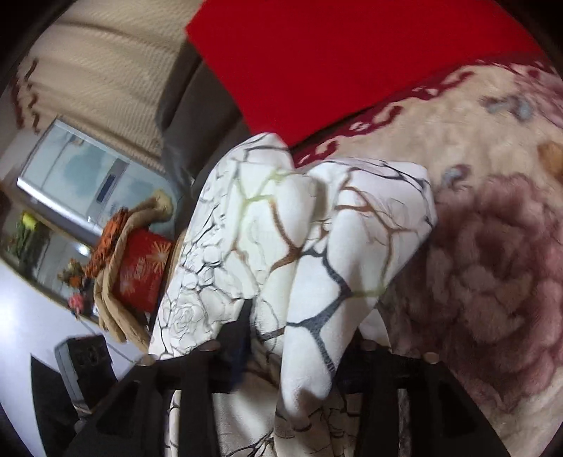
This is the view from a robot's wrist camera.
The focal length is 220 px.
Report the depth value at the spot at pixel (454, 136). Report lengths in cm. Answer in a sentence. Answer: Seen from the camera, the spot at pixel (454, 136) lies at a depth of 12 cm.
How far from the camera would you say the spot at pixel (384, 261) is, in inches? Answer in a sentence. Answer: From where the picture was taken, the spot at pixel (384, 261) is about 3 in away.
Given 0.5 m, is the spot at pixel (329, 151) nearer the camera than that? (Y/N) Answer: Y
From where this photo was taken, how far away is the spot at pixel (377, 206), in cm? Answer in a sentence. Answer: The spot at pixel (377, 206) appears at a camera distance of 8 cm.
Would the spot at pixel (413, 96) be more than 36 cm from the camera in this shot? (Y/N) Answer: N
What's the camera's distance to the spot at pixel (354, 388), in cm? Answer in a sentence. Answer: The estimated depth of the spot at pixel (354, 388) from the camera is 7 cm.
